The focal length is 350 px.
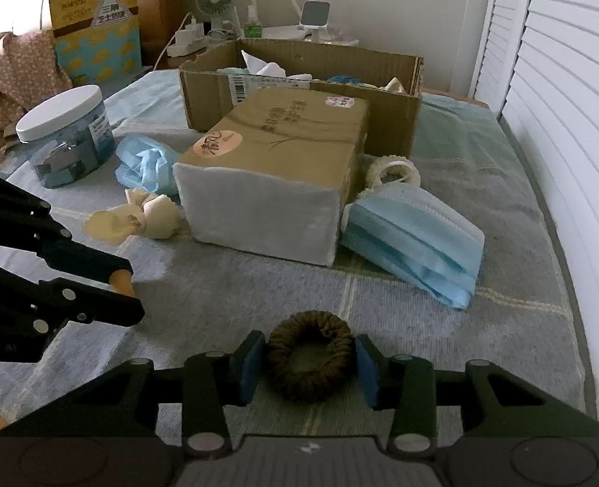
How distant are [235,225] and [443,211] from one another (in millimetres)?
122

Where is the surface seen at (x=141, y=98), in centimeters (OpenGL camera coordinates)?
(-22.5, 20.8, -43.3)

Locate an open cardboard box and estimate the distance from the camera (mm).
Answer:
(303, 84), 268 mm

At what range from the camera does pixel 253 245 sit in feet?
0.683

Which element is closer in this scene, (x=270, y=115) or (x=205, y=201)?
(x=205, y=201)

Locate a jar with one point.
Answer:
(64, 140)

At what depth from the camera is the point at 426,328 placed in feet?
0.570

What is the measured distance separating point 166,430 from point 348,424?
82mm

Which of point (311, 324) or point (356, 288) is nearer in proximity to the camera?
point (311, 324)

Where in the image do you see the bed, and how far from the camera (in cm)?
[415, 295], 19.0 cm

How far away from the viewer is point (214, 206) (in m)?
0.194

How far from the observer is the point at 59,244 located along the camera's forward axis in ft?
0.509

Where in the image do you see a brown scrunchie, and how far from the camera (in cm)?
[309, 353], 15.1 cm

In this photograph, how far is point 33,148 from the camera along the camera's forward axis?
0.253 metres

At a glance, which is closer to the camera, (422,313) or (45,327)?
(45,327)

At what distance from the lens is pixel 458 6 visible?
71.2 cm

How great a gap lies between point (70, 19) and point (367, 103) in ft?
2.847

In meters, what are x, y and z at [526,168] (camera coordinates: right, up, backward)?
(0.247, 0.085, -0.320)

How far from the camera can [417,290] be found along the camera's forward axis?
192mm

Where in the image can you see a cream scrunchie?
[392, 173]

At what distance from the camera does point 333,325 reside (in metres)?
0.148

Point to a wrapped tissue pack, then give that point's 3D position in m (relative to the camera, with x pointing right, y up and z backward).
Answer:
[270,182], at (-0.015, 0.031, -0.175)

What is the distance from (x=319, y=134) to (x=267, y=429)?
162 millimetres
